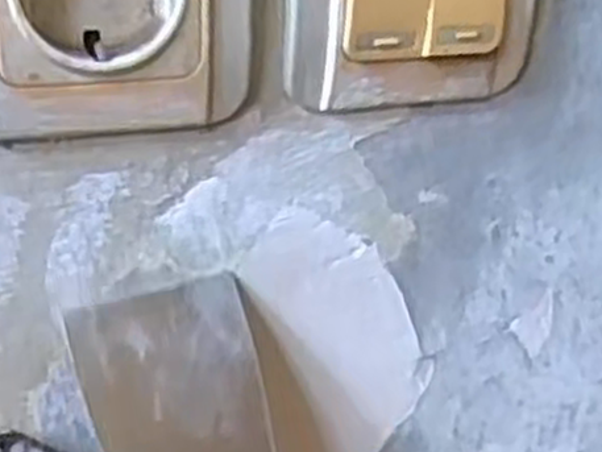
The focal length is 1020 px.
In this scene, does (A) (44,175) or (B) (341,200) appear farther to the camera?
(B) (341,200)

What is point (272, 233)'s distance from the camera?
0.31 meters

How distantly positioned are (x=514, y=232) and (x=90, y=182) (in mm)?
144

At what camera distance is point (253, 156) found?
29.7 cm

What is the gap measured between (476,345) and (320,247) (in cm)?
7.5

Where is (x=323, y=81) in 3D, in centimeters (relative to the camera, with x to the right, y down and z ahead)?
(0.7, -4.1, 29.1)

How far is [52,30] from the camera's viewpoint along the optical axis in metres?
0.27

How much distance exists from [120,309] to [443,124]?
112 millimetres

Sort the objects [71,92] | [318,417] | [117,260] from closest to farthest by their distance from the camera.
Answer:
[71,92] < [117,260] < [318,417]

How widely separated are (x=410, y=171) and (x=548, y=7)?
6.8cm

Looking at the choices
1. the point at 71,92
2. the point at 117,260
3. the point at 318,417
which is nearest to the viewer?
the point at 71,92

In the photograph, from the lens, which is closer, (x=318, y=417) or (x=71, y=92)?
(x=71, y=92)

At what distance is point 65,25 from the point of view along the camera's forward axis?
0.27 meters

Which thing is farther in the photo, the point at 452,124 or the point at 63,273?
the point at 452,124

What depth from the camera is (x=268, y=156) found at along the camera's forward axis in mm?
298

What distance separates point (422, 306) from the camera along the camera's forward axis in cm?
33.9

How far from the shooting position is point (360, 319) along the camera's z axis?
33.1 centimetres

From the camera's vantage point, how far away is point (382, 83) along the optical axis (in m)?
0.30

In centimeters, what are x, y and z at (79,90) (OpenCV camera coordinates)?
(-5.6, -3.5, 26.5)

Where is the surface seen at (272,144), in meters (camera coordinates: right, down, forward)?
(-0.008, -0.024, 0.298)

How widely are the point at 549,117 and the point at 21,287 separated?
17.4 cm

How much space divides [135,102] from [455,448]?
17.7cm

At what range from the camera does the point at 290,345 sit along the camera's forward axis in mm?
324
